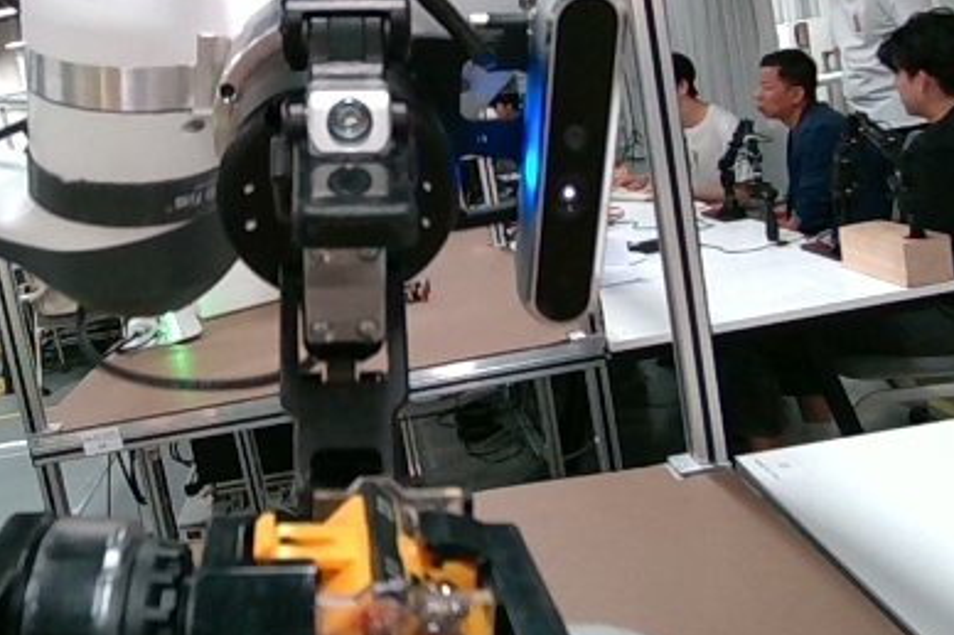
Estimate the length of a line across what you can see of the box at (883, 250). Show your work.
Real size ≈ 24.9 cm
Opposite edges: (839, 239), (951, 267)
Size in pixels = √((951 − 839)² + (267 − 239)²) = 115 px
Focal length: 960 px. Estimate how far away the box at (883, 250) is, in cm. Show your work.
Distance = focal length × real size / size in pixels = 960 × 24.9 / 115 = 207.9 cm
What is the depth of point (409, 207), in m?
0.23
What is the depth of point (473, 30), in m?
0.27
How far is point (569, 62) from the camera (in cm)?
25.1
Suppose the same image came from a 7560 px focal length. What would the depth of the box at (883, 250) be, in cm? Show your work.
Distance = focal length × real size / size in pixels = 7560 × 24.9 / 115 = 1636.9 cm
